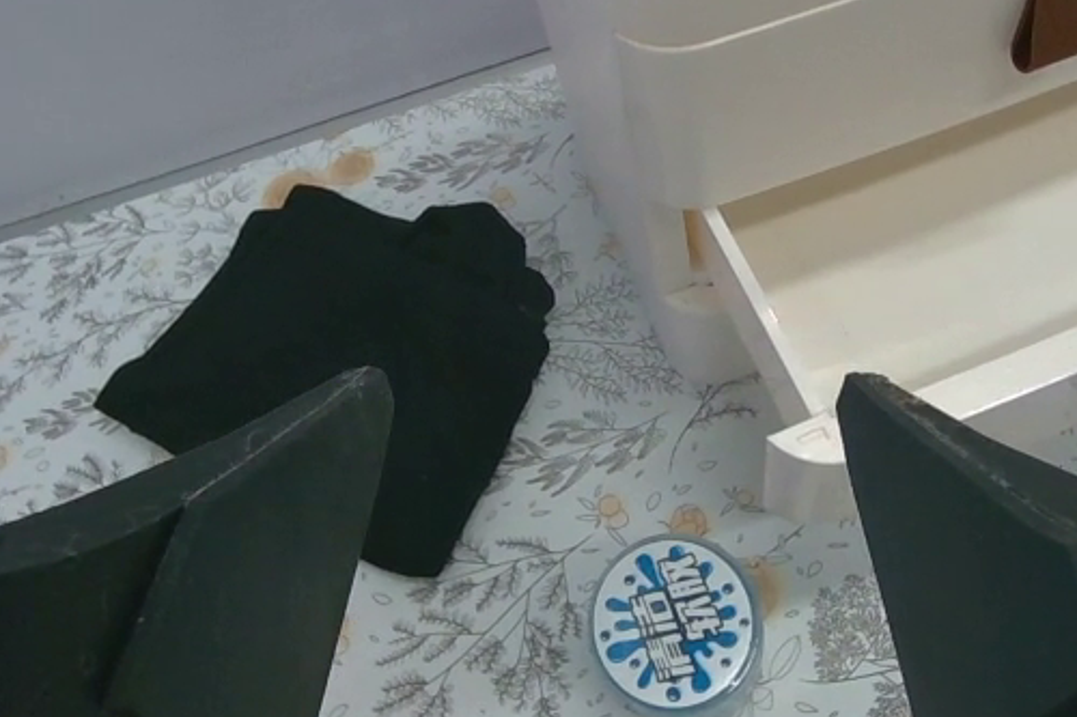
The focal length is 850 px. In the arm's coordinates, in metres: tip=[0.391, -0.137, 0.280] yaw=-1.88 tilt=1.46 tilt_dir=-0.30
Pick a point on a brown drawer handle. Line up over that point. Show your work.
Brown drawer handle: at (1056, 20)
Spot straight below the gripper: (674, 619)
Gap right in the picture ≈ 0.131 m
Gap up in the picture ≈ 0.146 m
Picture right, in the arm's axes = (cos(yaw), sin(yaw)) = (cos(-1.88), sin(-1.88)) = (-0.304, -0.953)
Picture up, in the arm's axes = (-sin(yaw), cos(yaw)) = (0.953, -0.304)
Move = gap right * picture right + gap up * picture up = 0.131 * (-0.304, -0.953) + 0.146 * (0.953, -0.304) = (0.099, -0.169) m
New position = tip + move = (0.391, -0.137) + (0.099, -0.169) = (0.490, -0.306) m
Length of the move = sqrt(0.099^2 + (-0.169)^2) = 0.196 m
Lined up before the move (within 0.02 m)? 0.196 >= 0.02, so no
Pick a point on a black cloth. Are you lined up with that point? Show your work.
Black cloth: at (328, 289)
Spot straight below the gripper: (674, 619)
Gap right in the picture ≈ -0.187 m
Gap up in the picture ≈ 0.185 m
Picture right, in the arm's axes = (cos(yaw), sin(yaw)) = (cos(-1.88), sin(-1.88)) = (-0.304, -0.953)
Picture up, in the arm's axes = (-sin(yaw), cos(yaw)) = (0.953, -0.304)
Move = gap right * picture right + gap up * picture up = -0.187 * (-0.304, -0.953) + 0.185 * (0.953, -0.304) = (0.233, 0.122) m
New position = tip + move = (0.391, -0.137) + (0.233, 0.122) = (0.624, -0.015) m
Length of the move = sqrt(0.233^2 + 0.122^2) = 0.263 m
Lined up (within 0.02 m)? 0.263 >= 0.02, so no
